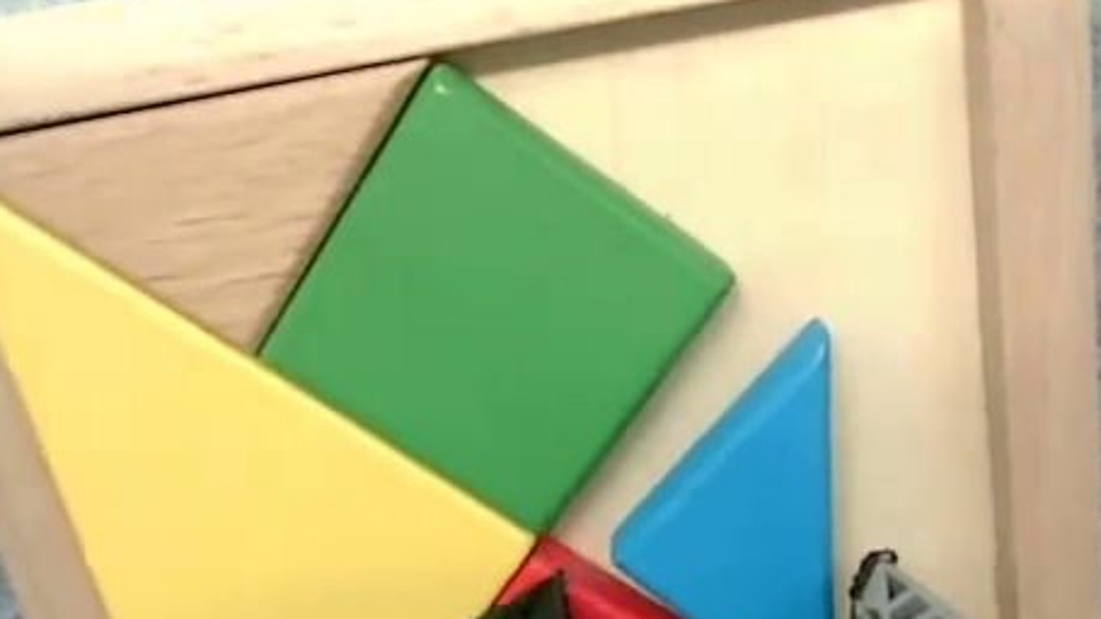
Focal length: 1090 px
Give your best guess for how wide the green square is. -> 3.5 cm
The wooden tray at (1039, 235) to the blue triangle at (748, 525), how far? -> 4.1 cm
